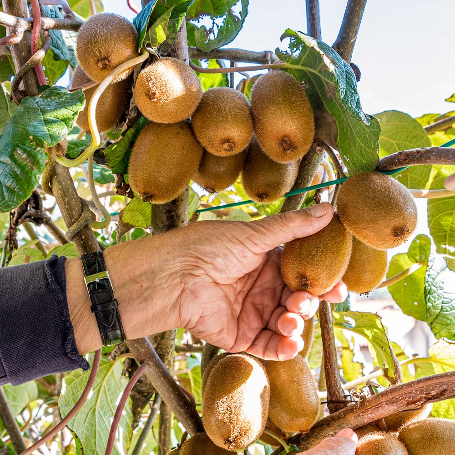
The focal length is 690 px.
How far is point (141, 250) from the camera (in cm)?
50.3
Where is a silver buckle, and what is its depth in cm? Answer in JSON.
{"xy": [97, 279], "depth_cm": 48.5}
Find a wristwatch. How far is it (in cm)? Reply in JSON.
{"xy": [102, 298], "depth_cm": 48.4}
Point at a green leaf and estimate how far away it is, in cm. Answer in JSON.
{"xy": [335, 97], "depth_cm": 46.0}
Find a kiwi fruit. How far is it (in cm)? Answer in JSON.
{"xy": [235, 402], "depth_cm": 46.4}
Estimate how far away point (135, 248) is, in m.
0.51
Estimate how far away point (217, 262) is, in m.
0.51
